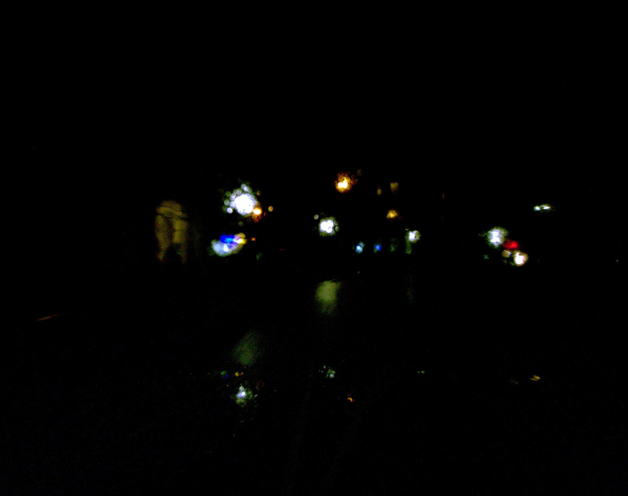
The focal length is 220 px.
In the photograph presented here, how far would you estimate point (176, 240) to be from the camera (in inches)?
472

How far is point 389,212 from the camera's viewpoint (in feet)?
99.8

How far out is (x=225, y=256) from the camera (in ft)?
83.0

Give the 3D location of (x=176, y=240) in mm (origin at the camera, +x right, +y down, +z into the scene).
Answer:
(-7502, -519, 11974)

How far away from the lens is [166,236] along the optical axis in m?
14.3

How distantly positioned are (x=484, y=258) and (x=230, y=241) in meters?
39.4

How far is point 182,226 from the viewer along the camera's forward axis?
398 inches

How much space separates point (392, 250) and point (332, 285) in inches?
1147

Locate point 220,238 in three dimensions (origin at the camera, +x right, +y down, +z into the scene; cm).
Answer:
(-1022, -131, 2368)

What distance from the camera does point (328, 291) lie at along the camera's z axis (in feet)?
29.4

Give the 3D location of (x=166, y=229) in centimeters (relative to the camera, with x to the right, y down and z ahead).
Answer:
(-964, -136, 1427)

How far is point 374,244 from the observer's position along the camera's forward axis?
95.8 ft

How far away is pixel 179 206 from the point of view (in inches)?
372

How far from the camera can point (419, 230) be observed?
105 ft
